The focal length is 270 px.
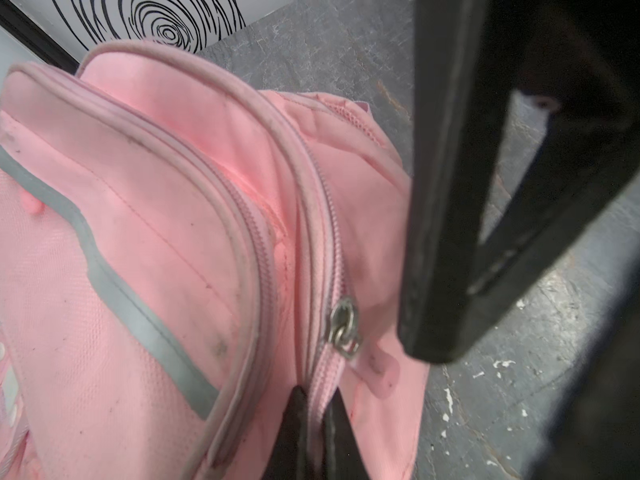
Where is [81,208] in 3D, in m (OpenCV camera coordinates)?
(-0.109, -0.013, 0.121)

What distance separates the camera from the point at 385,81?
30.5cm

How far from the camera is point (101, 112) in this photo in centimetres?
11.3

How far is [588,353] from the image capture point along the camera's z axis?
0.16 metres

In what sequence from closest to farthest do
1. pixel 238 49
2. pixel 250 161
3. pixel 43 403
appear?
1. pixel 250 161
2. pixel 43 403
3. pixel 238 49

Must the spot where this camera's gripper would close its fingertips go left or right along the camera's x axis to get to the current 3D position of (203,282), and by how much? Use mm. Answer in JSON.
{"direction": "left", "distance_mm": 37}

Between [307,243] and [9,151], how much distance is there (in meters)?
0.18

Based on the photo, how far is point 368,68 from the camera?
322 mm

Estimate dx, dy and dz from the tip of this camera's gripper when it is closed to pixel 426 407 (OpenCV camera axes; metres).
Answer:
(0.075, 0.055, 0.089)

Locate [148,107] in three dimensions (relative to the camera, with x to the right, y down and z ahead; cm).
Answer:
(-7.8, -5.6, 12.1)

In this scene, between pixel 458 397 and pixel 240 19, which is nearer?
pixel 458 397

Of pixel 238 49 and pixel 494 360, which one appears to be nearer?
pixel 494 360

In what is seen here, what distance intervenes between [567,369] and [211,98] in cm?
24.2

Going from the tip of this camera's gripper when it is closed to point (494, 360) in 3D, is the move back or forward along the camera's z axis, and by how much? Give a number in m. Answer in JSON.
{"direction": "forward", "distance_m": 0.086}

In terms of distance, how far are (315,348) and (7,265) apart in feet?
0.65

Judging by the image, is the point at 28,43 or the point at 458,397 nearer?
the point at 458,397

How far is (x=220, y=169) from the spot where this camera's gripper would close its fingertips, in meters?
0.09

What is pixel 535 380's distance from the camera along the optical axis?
0.17m

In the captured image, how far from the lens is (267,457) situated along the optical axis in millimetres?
79

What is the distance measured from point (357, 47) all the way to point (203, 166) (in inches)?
13.09

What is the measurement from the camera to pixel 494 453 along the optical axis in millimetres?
163

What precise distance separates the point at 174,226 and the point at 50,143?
0.332ft

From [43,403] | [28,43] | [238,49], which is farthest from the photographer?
[28,43]

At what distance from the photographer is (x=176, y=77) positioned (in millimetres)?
115

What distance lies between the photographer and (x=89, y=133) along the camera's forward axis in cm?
11.9

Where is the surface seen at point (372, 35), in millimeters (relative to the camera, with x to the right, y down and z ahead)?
(65, -239, 340)
